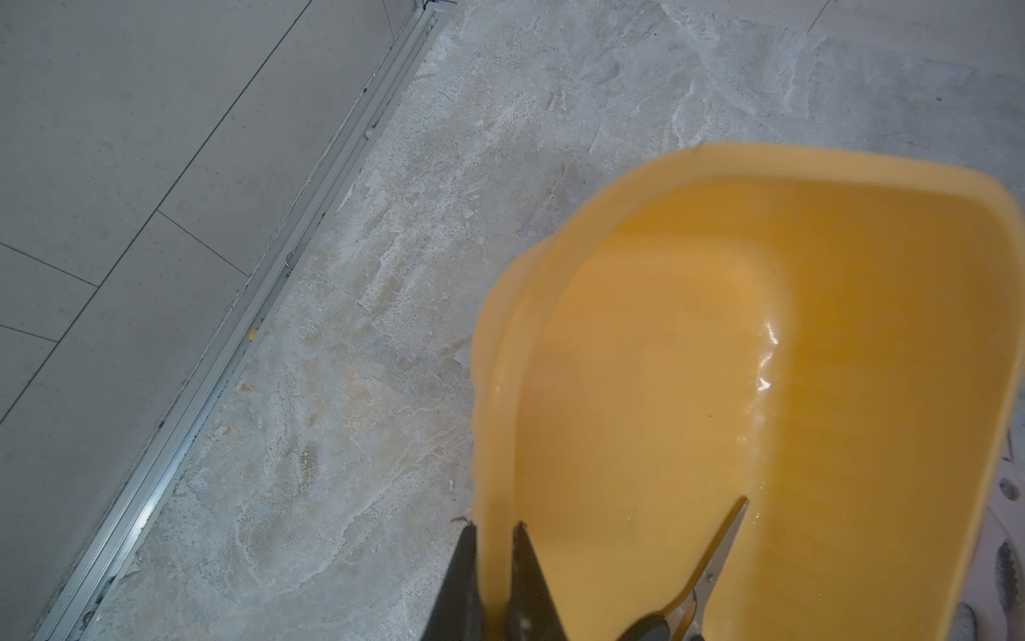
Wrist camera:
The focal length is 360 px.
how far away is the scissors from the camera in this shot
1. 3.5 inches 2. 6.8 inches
2.

